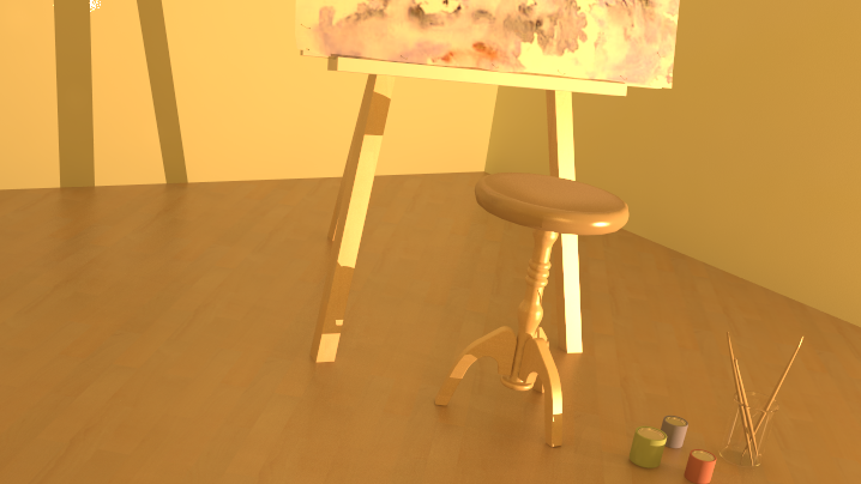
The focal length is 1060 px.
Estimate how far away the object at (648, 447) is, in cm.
244.7
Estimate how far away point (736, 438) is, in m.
2.46
